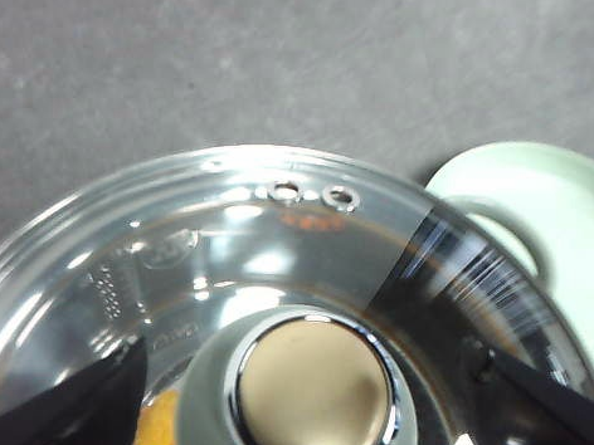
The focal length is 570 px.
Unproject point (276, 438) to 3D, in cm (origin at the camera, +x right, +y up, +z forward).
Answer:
(-0.5, -5.3, 13.8)

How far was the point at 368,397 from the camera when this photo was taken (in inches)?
5.72

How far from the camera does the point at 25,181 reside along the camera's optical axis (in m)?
0.387

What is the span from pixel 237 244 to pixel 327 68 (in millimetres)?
271

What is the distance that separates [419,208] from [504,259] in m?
0.042

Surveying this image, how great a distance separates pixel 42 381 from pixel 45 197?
0.187 metres

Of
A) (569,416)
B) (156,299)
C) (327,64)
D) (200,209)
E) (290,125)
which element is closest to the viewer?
(569,416)

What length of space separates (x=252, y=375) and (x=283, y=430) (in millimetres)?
16

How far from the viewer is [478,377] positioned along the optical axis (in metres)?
0.116

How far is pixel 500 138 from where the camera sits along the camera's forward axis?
1.557ft

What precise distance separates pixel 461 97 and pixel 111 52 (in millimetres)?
292

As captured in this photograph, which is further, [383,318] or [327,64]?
[327,64]

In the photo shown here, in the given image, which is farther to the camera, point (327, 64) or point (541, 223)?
point (327, 64)

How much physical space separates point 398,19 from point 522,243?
0.249 metres

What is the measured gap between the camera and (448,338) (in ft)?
0.859

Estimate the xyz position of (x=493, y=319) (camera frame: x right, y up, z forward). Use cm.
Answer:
(8.4, -4.2, 24.3)

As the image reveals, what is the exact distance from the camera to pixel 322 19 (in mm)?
525

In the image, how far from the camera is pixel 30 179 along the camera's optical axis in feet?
1.276

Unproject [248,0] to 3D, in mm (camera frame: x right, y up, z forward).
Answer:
(-44, 200, 523)

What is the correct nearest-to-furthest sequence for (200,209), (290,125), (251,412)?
(251,412), (200,209), (290,125)

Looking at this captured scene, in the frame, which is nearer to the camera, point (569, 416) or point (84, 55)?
point (569, 416)

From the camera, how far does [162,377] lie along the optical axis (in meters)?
0.263

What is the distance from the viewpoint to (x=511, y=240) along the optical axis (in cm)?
41.8
